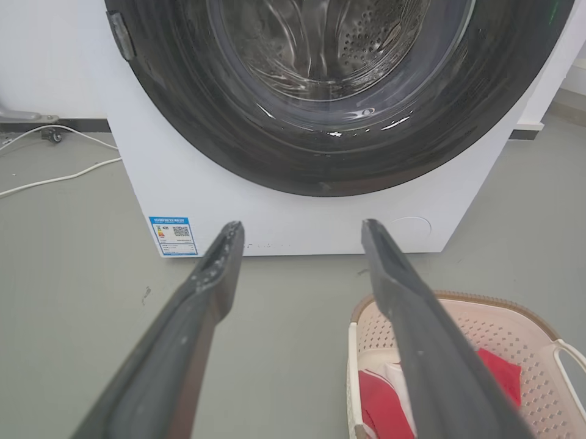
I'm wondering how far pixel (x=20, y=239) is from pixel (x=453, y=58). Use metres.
0.967 m.
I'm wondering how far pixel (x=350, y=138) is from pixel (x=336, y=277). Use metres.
0.340 m.
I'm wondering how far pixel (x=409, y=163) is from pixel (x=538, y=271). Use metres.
0.517 m.
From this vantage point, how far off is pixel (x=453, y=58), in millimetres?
355 mm.
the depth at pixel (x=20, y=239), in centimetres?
72.8 cm.
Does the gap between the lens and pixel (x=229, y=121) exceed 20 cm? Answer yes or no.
Yes.
